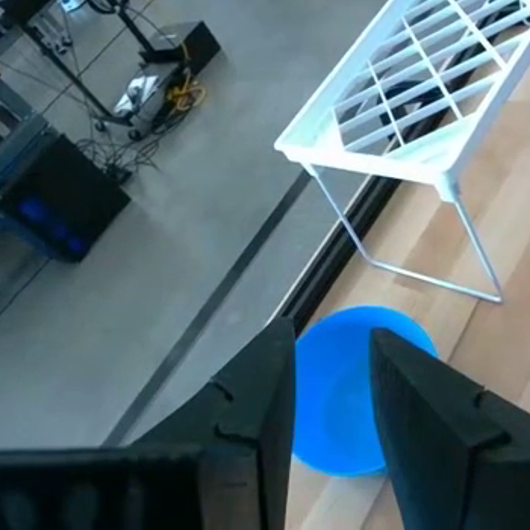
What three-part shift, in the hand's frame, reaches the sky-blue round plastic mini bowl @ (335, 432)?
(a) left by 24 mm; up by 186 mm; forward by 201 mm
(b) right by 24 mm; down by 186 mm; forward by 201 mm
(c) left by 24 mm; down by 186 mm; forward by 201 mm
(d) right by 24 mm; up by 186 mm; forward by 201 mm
(b)
